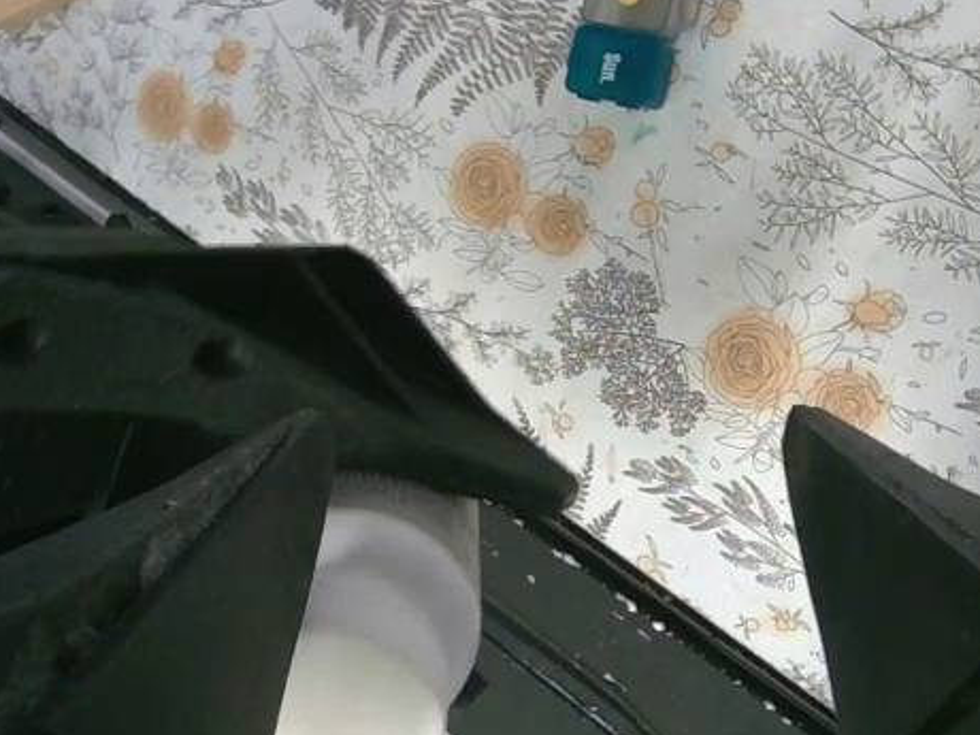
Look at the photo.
- How far does the arm still need to advance before the fingertips are even with the teal box at x=623, y=56, in centimeters?
- About 24.0cm
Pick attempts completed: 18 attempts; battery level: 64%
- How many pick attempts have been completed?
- 18 pick attempts have been completed.
- What left-right shift would put the TCP in line with the teal box at x=623, y=56, in centimeters?
- Right 2.6cm
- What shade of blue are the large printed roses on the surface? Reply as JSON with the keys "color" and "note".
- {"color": "orange", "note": "The large printed roses are not blue; they are a soft orange."}
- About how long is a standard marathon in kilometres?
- A standard marathon is about 42.2 kilometres long.
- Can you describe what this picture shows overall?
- The view looks down on a pale surface printed with orange roses, ferns and leafy sprigs. Dark gripper parts fill the left side and lower corners, with a pale rounded object partly visible at the lower left. A small container with a lettered lid or compartment sits near the top edge.
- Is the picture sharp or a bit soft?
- A bit soft, but clear enough.
